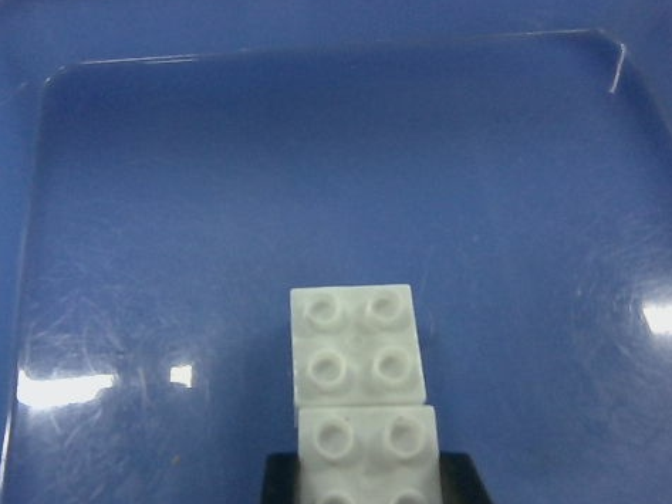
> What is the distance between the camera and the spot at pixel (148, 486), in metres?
0.17 m.
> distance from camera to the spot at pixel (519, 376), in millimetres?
187 mm.
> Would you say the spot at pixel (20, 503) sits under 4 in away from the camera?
No.
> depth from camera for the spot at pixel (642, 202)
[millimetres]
222 mm.
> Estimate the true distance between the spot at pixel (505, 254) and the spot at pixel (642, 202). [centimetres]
5 cm.
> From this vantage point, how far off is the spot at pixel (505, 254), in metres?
0.21 m.
